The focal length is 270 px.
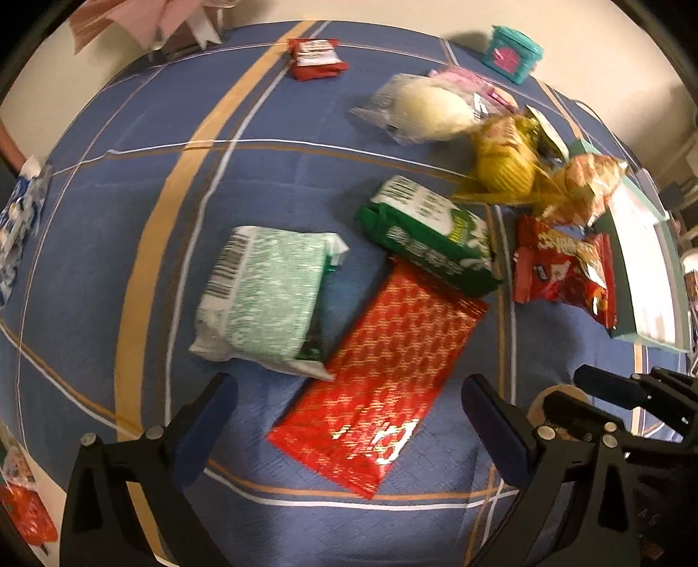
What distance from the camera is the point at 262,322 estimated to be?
106 mm

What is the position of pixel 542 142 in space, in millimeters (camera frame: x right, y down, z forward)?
(175, -141, 161)

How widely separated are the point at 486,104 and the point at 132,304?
285 millimetres

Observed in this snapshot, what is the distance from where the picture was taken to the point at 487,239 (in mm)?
123

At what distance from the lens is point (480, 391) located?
3.54 inches

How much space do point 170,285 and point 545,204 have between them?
245mm

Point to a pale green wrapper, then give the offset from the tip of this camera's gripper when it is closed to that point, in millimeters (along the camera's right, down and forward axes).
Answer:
(266,297), offset (-34, -36, -21)

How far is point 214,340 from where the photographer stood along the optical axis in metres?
0.106

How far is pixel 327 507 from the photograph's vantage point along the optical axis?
4.26 inches

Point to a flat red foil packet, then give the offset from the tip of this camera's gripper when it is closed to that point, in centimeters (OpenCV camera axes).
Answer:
(384, 375), offset (1.8, 0.1, -0.7)

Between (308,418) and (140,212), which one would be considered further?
(140,212)

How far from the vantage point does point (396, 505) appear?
11.1 cm

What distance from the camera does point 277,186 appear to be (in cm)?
15.6

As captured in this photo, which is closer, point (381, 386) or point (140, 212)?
point (381, 386)

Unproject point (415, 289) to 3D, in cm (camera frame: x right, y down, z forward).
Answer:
(3.4, -0.5, 13.4)

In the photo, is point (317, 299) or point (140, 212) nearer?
point (317, 299)

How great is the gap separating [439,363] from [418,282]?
0.140 feet

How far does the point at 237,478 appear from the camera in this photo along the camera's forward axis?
10.8cm

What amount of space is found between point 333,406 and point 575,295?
163mm
